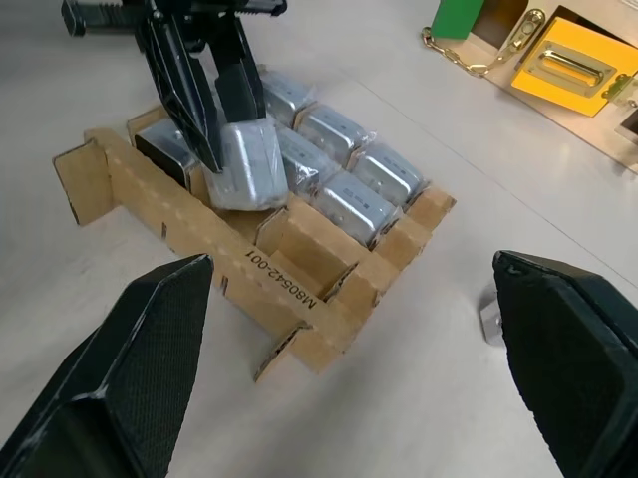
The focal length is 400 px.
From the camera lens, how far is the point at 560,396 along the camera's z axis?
70mm

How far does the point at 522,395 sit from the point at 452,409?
158 mm

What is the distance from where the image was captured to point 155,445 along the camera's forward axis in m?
0.066

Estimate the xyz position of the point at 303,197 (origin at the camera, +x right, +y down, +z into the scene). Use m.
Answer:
(-0.006, -0.025, 0.241)

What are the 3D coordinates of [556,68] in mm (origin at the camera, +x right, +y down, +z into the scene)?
(255, -180, 409)

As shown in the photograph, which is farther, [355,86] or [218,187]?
[355,86]

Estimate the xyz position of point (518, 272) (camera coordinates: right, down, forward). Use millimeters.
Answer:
(46, 7, 88)

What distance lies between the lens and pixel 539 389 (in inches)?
3.02

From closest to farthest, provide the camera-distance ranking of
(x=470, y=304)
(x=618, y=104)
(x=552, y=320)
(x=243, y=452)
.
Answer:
(x=552, y=320)
(x=243, y=452)
(x=470, y=304)
(x=618, y=104)

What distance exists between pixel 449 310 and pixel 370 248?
81mm

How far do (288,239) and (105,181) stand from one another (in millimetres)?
111

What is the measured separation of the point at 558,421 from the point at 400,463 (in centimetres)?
15.2

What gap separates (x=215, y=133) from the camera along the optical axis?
7.29 inches

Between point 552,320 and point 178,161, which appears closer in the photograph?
point 552,320

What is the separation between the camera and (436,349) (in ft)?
0.805

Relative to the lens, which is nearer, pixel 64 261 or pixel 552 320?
pixel 552 320

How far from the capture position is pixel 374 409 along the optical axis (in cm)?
21.2

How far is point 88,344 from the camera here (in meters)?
0.062

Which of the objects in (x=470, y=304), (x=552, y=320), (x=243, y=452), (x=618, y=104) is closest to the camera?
(x=552, y=320)

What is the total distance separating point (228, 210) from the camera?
8.79 inches

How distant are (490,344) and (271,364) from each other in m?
0.149

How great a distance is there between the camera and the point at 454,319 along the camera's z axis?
264mm

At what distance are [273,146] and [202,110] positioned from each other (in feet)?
0.133
